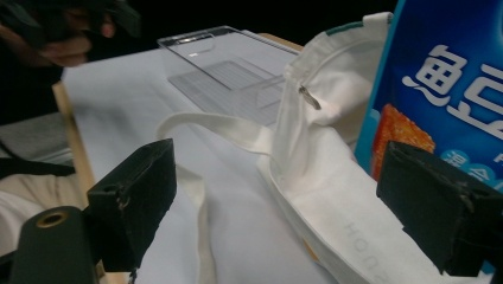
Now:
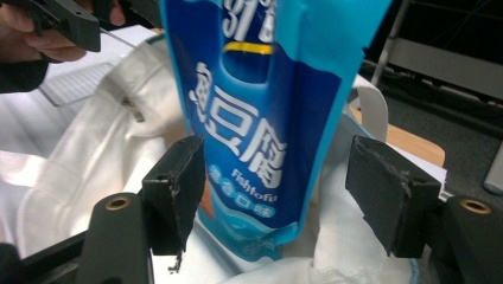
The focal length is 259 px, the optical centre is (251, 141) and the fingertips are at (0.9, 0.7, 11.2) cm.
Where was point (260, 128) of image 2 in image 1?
out of view
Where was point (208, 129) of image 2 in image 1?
[454, 112]
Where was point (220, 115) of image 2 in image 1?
[482, 96]
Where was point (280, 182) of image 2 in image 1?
out of view
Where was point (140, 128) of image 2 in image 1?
[319, 115]
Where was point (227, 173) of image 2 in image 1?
[482, 158]
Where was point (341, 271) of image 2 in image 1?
out of view
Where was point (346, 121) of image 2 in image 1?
out of view
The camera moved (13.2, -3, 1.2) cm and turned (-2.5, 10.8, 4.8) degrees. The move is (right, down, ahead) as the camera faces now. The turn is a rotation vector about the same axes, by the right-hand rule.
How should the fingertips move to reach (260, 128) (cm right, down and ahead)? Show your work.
Same point in image 1: out of view, so can't triangulate
Depth by eye ≈ 15.0 cm
Right of the camera = (x - centre x) · depth / focal length = (260 - 251) · 15.0 / 259 = 0.5 cm
Down from the camera = (y - centre y) · depth / focal length = (128 - 141) · 15.0 / 259 = -0.8 cm
From the fingertips = (right, down, depth) - fingertips = (0.5, -0.8, 15.0) - (0.9, 0.7, 11.2) = (-0.4, -1.5, 3.8) cm
Between the fingers? no
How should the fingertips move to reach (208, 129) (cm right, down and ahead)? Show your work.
Same point in image 1: (454, 112)
Lens distortion: small
With the camera's turn undone = (454, 112) rotated by (2.5, -10.8, -4.8) degrees = (383, 91)
Shift in x = 383 - 208 = 175 px
Pixels from centre = 383 - 251 = 132 px
Depth = (focal length · move right - pixels from centre · move ahead) / shift = (259 · 13.2 - 132 · 1.2) / 175 = (3418.8 - 158.4) / 175 = 3260.4 / 175 = 18.6 cm
Right of the camera = (x - centre x) · depth / focal length = (208 - 251) · 18.6 / 259 = -3.1 cm
Down from the camera = (y - centre y) · depth / focal length = (129 - 141) · 18.6 / 259 = -0.9 cm
From the fingertips = (right, down, depth) - fingertips = (-3.1, -0.9, 18.6) - (0.9, 0.7, 11.2) = (-4.0, -1.6, 7.4) cm
Between the fingers? no
